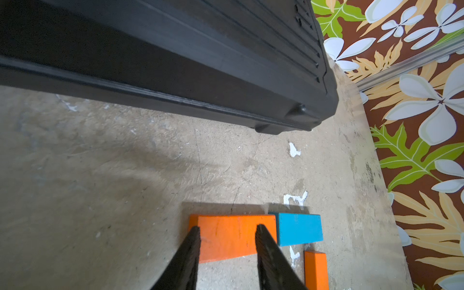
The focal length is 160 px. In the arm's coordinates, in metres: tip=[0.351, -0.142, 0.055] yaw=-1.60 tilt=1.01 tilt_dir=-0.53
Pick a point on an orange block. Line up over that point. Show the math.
Orange block: pixel (226, 232)
Where the gripper would land: (204, 229)
Gap right in the picture ≈ 0.019 m
Gap up in the picture ≈ -0.003 m
Picture right, in the arm's axes = (cos(yaw), sin(yaw)) = (cos(-1.60), sin(-1.60)) = (-0.029, -1.000)
Picture up, in the arm's axes = (-sin(yaw), cos(yaw)) = (1.000, -0.029)
Move = gap right · picture right + gap up · picture up = 0.019 · (-0.029, -1.000) + (-0.003) · (1.000, -0.029) = (-0.004, -0.019) m
New position = tip + move = (0.351, -0.142) + (-0.004, -0.019) = (0.347, -0.161) m
Length of the move = √((-0.004)² + (-0.019)²) = 0.019 m
Lined up to begin with (within 0.02 m)? 0.019 < 0.02, so yes
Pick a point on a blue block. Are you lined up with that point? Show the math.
Blue block: pixel (298, 228)
Where the gripper would land: (204, 229)
Gap right in the picture ≈ 0.121 m
Gap up in the picture ≈ -0.006 m
Picture right, in the arm's axes = (cos(yaw), sin(yaw)) = (cos(-1.60), sin(-1.60)) = (-0.029, -1.000)
Picture up, in the arm's axes = (-sin(yaw), cos(yaw)) = (1.000, -0.029)
Move = gap right · picture right + gap up · picture up = 0.121 · (-0.029, -1.000) + (-0.006) · (1.000, -0.029) = (-0.010, -0.121) m
New position = tip + move = (0.351, -0.142) + (-0.010, -0.121) = (0.341, -0.263) m
Length of the move = √((-0.010)² + (-0.121)²) = 0.121 m
Lined up (within 0.02 m)? 0.121 ≥ 0.02, so no
